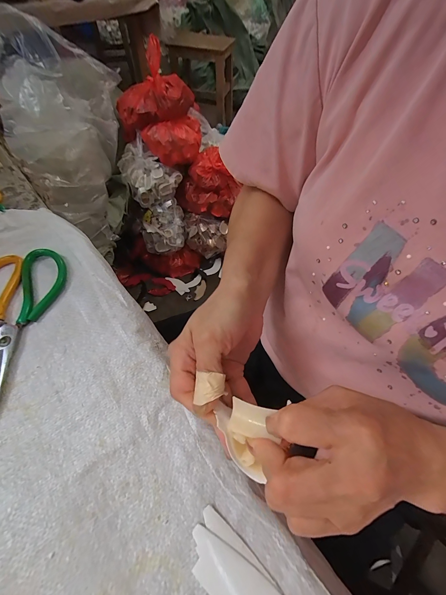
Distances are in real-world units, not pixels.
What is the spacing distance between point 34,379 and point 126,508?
153mm

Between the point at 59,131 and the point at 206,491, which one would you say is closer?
the point at 206,491

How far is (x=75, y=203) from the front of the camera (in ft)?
2.718

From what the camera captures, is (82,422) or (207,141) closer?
(82,422)

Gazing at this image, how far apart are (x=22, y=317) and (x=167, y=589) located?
288 millimetres

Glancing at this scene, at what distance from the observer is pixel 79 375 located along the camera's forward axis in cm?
27.2

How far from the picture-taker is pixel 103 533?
0.208 m

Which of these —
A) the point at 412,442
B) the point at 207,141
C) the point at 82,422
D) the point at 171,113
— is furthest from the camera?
the point at 207,141

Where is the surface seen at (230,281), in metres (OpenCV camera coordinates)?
(0.007, -0.014, 0.237)

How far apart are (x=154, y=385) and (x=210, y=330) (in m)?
0.115

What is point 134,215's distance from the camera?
1103 millimetres

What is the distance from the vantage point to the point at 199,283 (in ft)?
3.896

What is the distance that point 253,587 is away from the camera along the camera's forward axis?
195 mm

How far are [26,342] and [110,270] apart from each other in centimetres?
12.2

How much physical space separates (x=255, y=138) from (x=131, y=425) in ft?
0.985

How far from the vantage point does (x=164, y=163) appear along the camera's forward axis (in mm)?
994

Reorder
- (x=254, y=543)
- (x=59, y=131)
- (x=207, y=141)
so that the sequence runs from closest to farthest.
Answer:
(x=254, y=543), (x=59, y=131), (x=207, y=141)

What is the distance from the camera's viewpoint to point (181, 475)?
0.232m

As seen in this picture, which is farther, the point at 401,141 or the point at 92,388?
the point at 92,388

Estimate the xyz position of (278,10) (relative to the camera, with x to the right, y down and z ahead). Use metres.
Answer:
(0.418, -2.170, 2.001)

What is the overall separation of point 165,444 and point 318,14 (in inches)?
13.89

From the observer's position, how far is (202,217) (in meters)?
1.115

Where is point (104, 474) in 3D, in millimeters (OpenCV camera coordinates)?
(-103, 153, 228)
